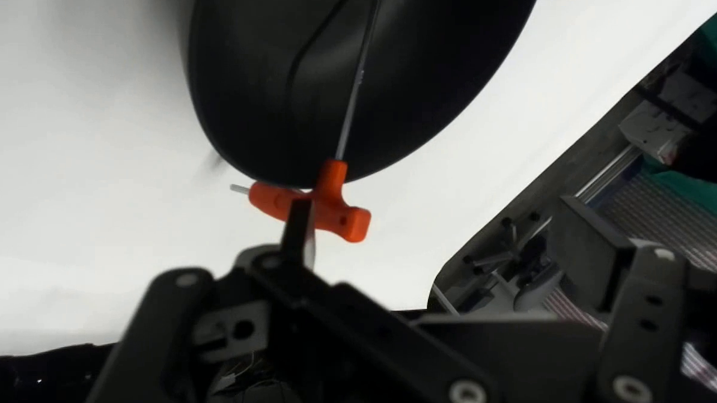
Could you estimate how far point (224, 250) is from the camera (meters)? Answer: 0.363m or so.
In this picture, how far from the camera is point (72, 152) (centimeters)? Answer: The camera is 25.0cm from point (72, 152).
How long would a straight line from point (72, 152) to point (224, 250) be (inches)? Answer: Looks like 5.6in.
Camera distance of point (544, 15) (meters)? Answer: About 0.337m.
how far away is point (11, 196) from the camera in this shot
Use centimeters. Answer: 25.0cm from the camera.
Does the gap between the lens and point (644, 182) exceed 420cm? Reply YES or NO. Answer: NO
